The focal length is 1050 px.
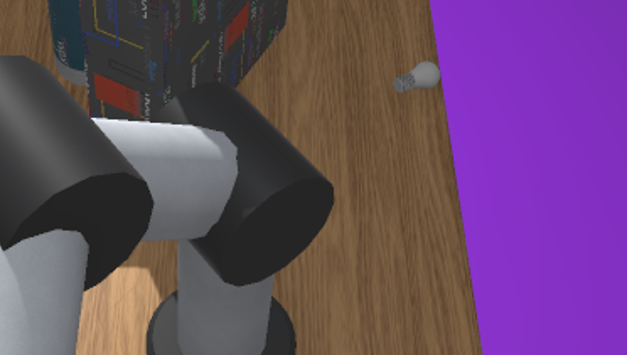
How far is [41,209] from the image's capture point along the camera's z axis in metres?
0.349

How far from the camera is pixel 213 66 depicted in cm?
71.0

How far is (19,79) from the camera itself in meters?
0.383

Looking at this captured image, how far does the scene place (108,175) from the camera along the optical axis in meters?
0.362

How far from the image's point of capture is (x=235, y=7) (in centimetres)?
70.4

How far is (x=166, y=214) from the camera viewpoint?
0.423m
